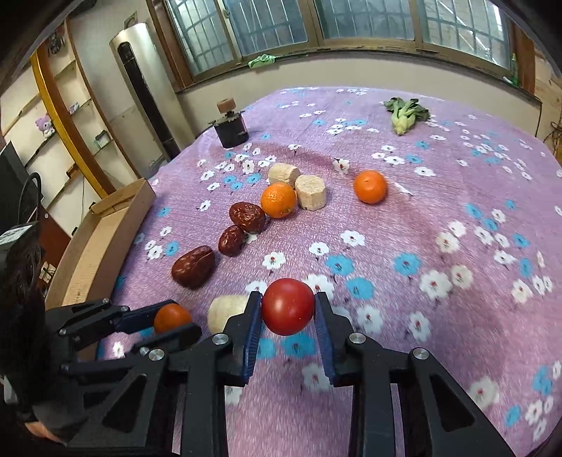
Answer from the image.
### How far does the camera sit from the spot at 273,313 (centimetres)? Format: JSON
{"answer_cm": 10.7}

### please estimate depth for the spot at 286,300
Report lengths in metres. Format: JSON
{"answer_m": 0.107}

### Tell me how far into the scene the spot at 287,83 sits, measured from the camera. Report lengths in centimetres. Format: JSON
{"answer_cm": 114.3}

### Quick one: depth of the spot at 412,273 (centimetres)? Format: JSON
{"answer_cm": 15.2}

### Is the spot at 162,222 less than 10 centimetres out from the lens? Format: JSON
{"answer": false}

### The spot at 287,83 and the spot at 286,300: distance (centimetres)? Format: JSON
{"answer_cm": 148.8}

